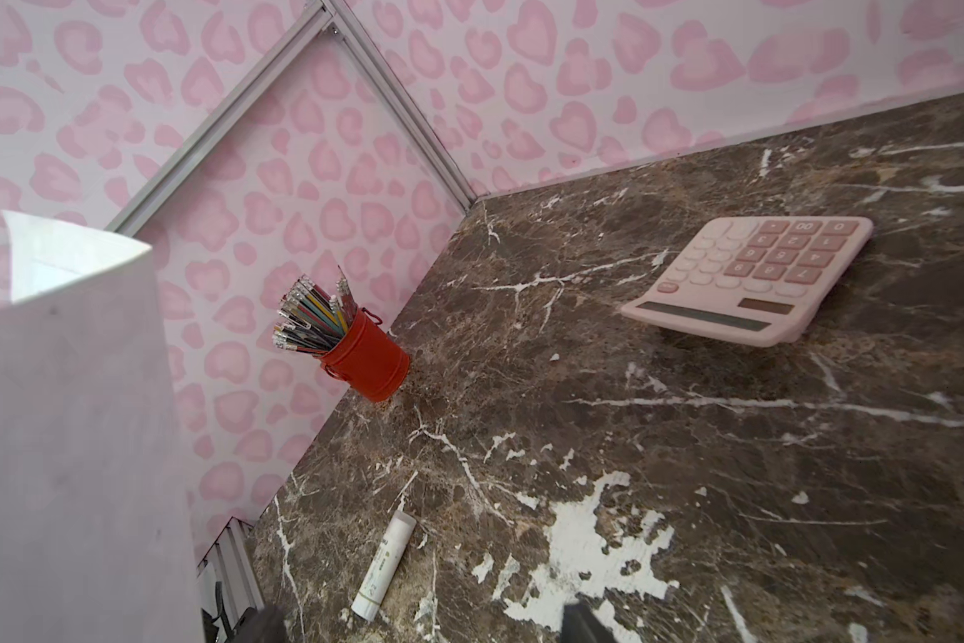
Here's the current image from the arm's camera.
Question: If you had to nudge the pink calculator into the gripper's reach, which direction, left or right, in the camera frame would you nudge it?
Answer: Left

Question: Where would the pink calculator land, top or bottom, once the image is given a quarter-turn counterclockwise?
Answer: Top

